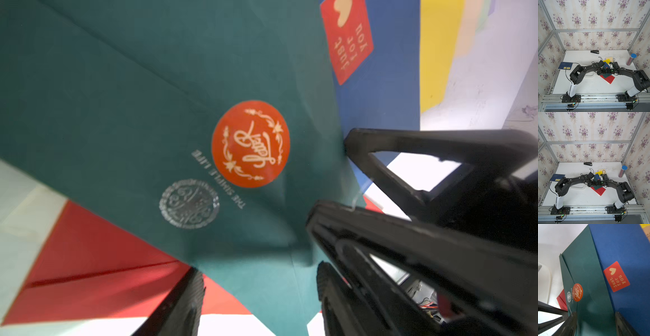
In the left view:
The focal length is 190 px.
Question: what depth is the green envelope located at (145, 102) at
Report lengths in mm.
Answer: 62 millimetres

Question: Give me the in-plane correction for aiming the gripper at the green envelope located at (145, 102). Report lengths in mm.
Answer: 40 millimetres to the left / 78 millimetres up

